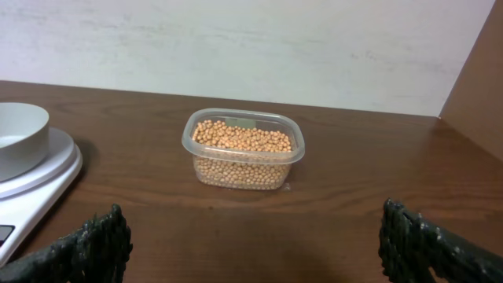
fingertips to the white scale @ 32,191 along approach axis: 15.5 centimetres.
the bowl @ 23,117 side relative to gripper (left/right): Left.
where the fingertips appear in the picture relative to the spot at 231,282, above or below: Above.
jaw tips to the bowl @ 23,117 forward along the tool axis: 22.3 centimetres.
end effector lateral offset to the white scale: Left 23.8 centimetres.
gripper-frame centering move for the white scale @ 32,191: Left 23.8 centimetres; down 9.5 centimetres.
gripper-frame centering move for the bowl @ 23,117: Left 28.1 centimetres; down 3.3 centimetres.
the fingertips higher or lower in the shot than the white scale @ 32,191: Lower.
